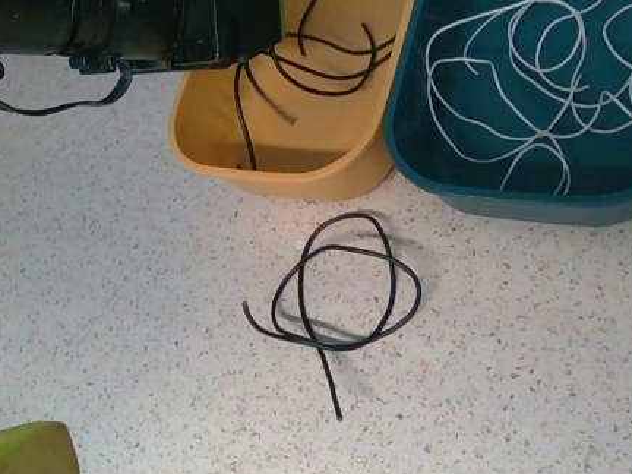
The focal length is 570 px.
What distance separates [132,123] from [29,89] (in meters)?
0.17

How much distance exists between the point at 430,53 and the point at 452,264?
0.14m

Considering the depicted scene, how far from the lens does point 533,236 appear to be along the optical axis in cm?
33.9

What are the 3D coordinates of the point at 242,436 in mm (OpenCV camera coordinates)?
(-48, 130, 376)

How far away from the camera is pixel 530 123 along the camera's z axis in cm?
33.6

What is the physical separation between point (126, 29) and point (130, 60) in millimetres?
29

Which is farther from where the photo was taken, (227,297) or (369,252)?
(227,297)

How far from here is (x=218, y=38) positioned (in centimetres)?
29.6

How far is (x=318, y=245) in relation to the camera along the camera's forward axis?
40.2 cm

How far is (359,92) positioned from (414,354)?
19.9 cm

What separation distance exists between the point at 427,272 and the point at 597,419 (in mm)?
127

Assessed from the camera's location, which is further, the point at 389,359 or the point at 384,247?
the point at 384,247

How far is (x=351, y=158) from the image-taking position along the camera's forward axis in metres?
0.34

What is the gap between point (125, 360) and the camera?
17.28 inches

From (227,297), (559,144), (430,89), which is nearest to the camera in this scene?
(559,144)

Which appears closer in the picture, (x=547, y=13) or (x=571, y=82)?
(x=571, y=82)

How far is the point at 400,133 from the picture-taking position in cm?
33.6

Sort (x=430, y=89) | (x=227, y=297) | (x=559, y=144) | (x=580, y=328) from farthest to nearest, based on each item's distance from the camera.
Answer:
(x=227, y=297) > (x=430, y=89) > (x=559, y=144) > (x=580, y=328)

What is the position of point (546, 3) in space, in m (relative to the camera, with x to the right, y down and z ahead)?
(0.158, -0.160, 0.382)

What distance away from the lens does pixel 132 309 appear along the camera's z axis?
45.3cm

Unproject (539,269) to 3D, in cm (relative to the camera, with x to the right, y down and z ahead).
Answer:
(13.2, 1.9, 33.1)

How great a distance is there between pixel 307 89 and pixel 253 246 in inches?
5.09

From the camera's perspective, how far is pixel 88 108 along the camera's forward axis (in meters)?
0.56
